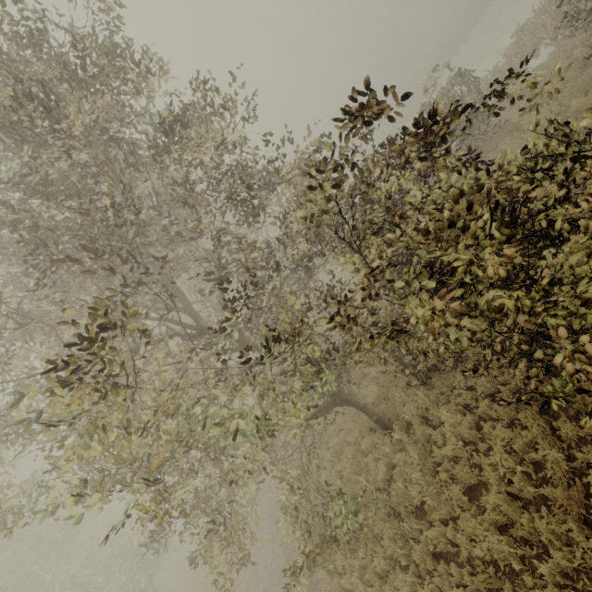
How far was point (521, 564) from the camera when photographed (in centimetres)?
487

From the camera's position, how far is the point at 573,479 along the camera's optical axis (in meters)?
4.95

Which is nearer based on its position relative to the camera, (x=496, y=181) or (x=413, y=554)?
(x=496, y=181)

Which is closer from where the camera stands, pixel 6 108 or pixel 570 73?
pixel 6 108

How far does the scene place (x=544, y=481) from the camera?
17.3 feet

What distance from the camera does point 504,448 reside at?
585 cm

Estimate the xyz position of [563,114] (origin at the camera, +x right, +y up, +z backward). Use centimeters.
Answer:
(924, 627, -1022)

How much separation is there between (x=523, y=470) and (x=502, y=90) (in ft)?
21.1

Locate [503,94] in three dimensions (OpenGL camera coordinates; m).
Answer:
(2.31, 2.23, -3.29)

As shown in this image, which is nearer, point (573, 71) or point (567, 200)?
point (567, 200)

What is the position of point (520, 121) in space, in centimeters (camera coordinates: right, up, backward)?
(959, 746, -1266)

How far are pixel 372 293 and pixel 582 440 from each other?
5077 millimetres

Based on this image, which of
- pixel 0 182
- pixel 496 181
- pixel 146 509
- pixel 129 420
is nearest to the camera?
pixel 146 509

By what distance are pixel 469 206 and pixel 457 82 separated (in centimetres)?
1380

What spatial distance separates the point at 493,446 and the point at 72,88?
916 centimetres

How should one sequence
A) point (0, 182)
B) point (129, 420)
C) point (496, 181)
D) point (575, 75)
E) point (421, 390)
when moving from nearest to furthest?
point (129, 420), point (496, 181), point (0, 182), point (421, 390), point (575, 75)

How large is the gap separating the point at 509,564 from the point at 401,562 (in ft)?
7.37

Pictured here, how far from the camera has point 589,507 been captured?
4.60 m

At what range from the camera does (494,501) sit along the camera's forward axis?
552 cm

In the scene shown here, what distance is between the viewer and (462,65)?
33000 mm

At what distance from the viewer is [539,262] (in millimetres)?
3072
